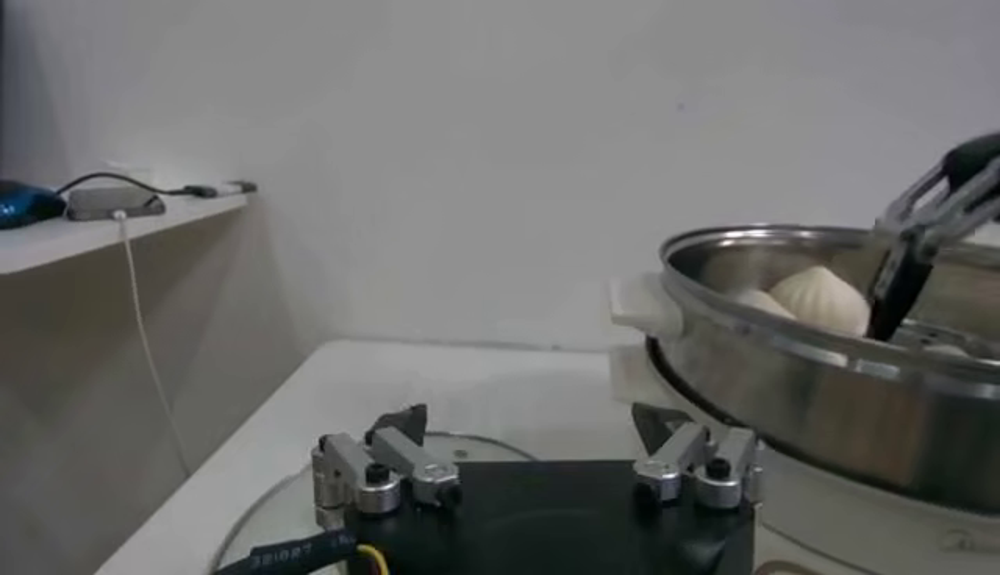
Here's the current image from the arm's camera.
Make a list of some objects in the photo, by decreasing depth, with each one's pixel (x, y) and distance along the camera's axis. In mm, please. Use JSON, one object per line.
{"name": "gray power adapter", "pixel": [133, 202], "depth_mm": 529}
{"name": "blue object", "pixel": [21, 205], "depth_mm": 460}
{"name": "white electric cooker base", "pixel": [813, 521], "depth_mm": 273}
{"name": "stainless steel steamer pot", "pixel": [917, 414], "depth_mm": 227}

